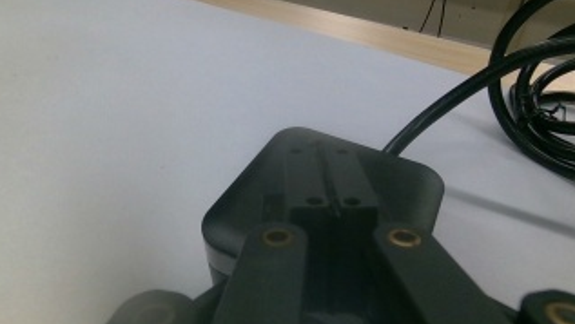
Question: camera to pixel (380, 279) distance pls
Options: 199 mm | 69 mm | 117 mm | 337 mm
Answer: 69 mm

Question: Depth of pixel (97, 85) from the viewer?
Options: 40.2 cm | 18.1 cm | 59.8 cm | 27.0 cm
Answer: 27.0 cm

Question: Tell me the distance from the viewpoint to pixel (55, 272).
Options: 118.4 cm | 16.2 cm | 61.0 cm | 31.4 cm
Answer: 16.2 cm

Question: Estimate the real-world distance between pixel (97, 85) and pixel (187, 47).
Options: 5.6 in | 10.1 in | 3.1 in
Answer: 3.1 in

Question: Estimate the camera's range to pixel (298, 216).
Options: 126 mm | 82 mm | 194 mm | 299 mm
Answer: 82 mm

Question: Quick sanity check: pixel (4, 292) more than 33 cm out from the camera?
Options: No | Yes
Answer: No

